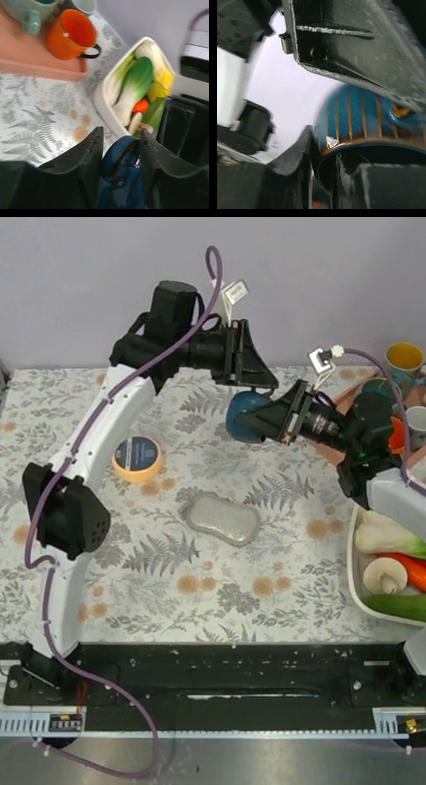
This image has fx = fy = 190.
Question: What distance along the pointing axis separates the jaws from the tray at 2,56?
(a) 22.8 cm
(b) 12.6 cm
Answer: a

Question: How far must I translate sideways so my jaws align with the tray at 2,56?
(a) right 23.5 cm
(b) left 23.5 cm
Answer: b

